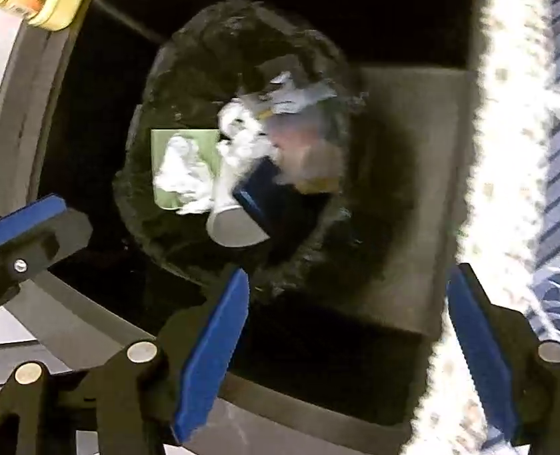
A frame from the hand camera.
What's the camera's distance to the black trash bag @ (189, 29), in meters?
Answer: 0.348 m
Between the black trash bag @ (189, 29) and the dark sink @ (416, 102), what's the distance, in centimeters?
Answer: 23.8 cm
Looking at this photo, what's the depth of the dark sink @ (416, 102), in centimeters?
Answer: 38.5 cm
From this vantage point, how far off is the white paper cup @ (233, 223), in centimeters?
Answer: 39.4 cm
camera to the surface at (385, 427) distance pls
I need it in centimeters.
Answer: 21.4 cm
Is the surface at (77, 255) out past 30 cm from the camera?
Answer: yes
